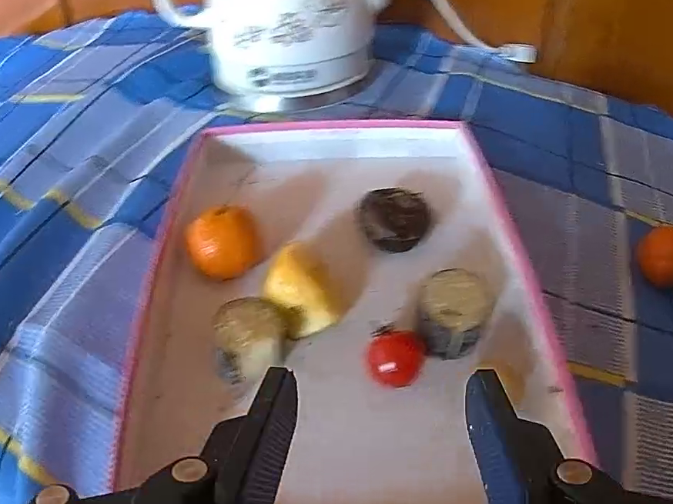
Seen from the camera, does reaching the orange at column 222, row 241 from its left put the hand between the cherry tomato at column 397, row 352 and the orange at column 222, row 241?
no
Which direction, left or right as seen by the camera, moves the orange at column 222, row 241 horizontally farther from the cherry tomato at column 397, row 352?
left
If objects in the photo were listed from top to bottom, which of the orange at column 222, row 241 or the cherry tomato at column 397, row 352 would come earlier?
the orange
